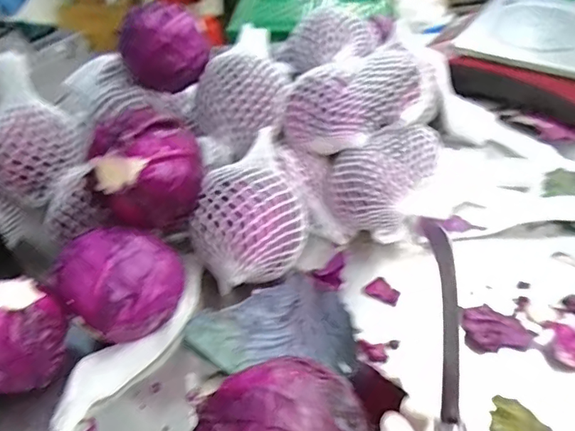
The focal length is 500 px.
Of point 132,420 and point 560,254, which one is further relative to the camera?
point 560,254

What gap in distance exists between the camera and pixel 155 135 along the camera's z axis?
1.697ft

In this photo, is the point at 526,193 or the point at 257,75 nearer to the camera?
the point at 257,75

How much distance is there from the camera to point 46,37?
1.312m

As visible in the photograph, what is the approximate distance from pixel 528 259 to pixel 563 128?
0.328 metres

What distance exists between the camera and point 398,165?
638mm

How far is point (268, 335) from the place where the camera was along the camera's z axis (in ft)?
1.764

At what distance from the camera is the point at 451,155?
2.641 ft

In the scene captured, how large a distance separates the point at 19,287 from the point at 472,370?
47.1 centimetres

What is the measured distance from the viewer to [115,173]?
0.509 m

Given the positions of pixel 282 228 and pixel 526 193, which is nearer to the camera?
pixel 282 228

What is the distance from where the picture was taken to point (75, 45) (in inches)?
57.81

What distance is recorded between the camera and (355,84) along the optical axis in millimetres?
644

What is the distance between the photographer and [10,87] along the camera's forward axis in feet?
2.135

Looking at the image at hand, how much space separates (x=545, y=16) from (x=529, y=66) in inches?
7.63

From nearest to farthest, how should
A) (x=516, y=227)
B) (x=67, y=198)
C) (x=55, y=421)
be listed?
(x=55, y=421)
(x=67, y=198)
(x=516, y=227)

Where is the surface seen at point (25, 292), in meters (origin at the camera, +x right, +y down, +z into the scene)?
(-0.268, 0.079, 0.504)

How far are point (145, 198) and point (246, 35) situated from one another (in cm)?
31.9

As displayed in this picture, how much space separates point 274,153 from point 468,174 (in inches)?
12.39

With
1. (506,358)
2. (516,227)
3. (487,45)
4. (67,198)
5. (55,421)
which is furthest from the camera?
(487,45)

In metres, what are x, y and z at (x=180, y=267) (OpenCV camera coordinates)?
(-0.117, 0.057, 0.541)

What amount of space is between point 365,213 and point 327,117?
128 millimetres

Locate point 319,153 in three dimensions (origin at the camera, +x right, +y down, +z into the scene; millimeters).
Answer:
(41, -79, 657)
